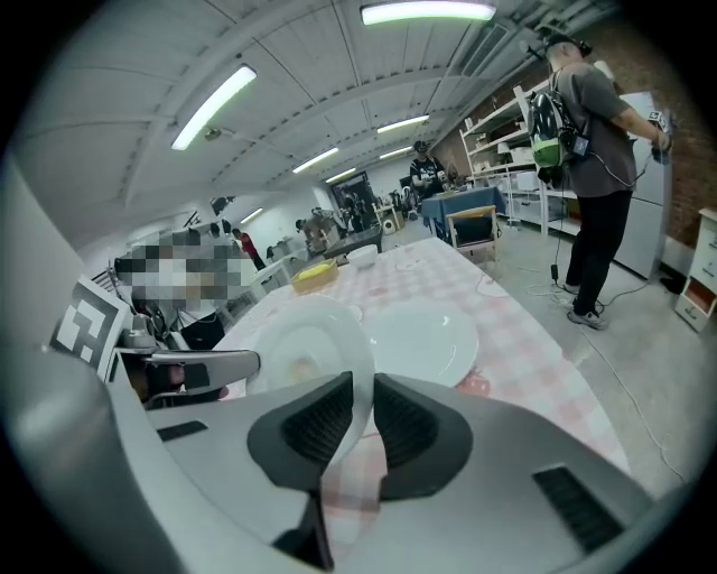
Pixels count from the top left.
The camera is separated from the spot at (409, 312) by 0.254 meters.
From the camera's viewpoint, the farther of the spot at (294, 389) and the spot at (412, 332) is the spot at (412, 332).
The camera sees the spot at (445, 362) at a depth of 0.160 meters.
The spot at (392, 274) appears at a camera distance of 0.413 meters.
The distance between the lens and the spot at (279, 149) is 2.790 meters.
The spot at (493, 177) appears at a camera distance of 2.296 meters.
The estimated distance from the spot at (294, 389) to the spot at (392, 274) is 0.364 meters.
